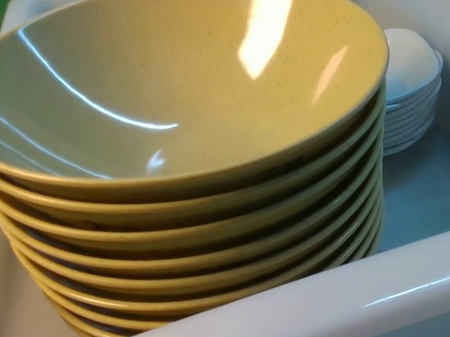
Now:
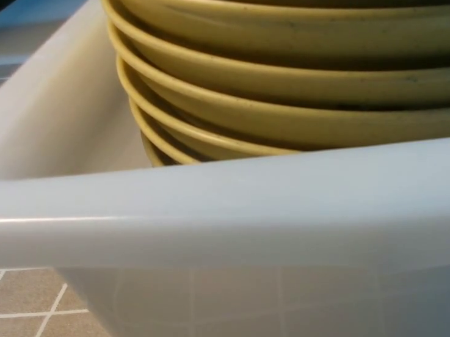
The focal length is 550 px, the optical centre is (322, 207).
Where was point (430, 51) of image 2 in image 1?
[248, 232]
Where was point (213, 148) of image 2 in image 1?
[112, 310]
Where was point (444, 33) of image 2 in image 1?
[254, 222]
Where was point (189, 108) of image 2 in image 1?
[88, 287]
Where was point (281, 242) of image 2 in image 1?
out of view
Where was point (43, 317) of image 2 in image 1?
out of view
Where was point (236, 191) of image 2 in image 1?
out of view
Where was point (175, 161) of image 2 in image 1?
[81, 317]
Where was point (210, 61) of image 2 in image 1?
[101, 263]
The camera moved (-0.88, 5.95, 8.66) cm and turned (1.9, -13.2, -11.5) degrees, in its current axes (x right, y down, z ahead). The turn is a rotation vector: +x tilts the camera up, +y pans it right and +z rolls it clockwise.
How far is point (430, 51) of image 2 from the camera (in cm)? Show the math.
In image 1: (248, 232)
Lens distortion: small
With the camera's turn undone = (248, 232) rotated by (-1.9, 13.2, 11.5) degrees = (369, 248)
Shift in y = 248 - 51 = 197 px
Pixels from centre = 248 - 207 = 41 px
Depth = (focal length * move down - pixels from centre * move ahead) / shift = (550 * 5.95 - 41 * 8.66) / 197 = (3272.5 - 355.06) / 197 = 2917.44 / 197 = 14.8 cm
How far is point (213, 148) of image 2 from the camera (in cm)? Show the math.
In image 1: (112, 310)
Lens distortion: small
With the camera's turn undone = (112, 310) rotated by (-1.9, 13.2, 11.5) degrees = (229, 293)
Shift in y = 293 - 148 = 145 px
Pixels from centre = 293 - 207 = 86 px
Depth = (focal length * move down - pixels from centre * move ahead) / shift = (550 * 5.95 - 86 * 8.66) / 145 = (3272.5 - 744.76) / 145 = 2527.74 / 145 = 17.4 cm
